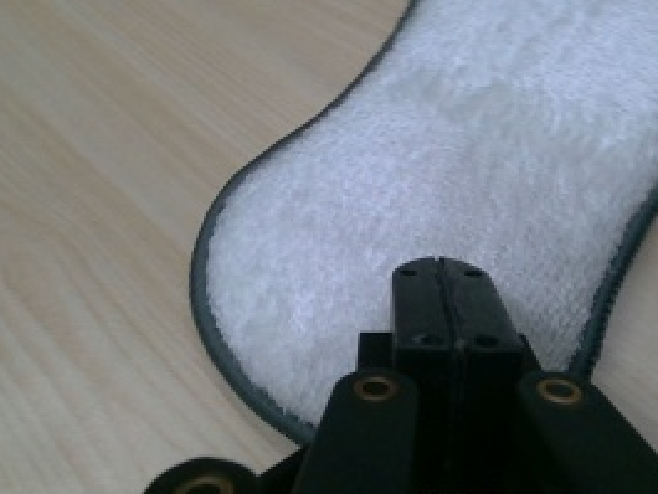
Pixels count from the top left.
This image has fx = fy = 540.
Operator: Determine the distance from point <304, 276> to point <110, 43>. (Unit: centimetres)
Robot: 11.9 centimetres
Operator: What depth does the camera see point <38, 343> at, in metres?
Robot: 0.147 metres
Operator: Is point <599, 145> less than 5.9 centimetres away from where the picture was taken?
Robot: no
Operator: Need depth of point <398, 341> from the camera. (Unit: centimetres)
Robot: 7.6 centimetres
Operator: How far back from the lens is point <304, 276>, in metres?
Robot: 0.138 metres
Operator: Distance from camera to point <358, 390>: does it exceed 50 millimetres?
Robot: yes
